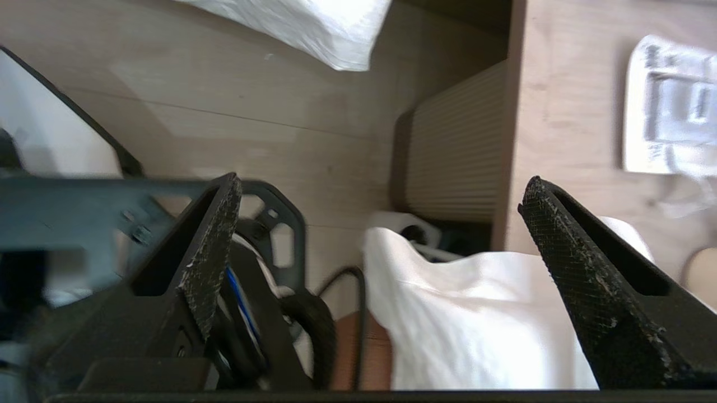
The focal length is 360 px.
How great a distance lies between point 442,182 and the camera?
659 millimetres

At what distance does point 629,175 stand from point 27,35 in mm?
912

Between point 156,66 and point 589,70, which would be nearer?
point 589,70

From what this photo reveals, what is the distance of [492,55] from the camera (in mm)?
910

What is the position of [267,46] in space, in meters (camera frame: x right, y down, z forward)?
(-0.187, -0.312, 0.724)

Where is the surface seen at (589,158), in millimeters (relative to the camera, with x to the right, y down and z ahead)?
(235, -44, 367)

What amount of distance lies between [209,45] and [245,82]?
0.297ft

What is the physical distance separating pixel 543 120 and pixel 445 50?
598 mm

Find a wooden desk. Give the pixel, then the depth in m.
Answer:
(566,112), 0.353 m

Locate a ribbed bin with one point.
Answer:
(454, 157)

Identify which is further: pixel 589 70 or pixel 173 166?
pixel 173 166

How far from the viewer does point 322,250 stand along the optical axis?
0.774m

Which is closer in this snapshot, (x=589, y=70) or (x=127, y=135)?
(x=589, y=70)

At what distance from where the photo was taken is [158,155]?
0.668m

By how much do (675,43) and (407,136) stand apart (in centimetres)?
48.6

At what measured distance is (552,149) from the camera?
34.9cm

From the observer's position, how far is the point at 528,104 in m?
0.337

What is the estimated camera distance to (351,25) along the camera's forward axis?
0.354 m

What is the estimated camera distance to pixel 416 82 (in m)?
0.848
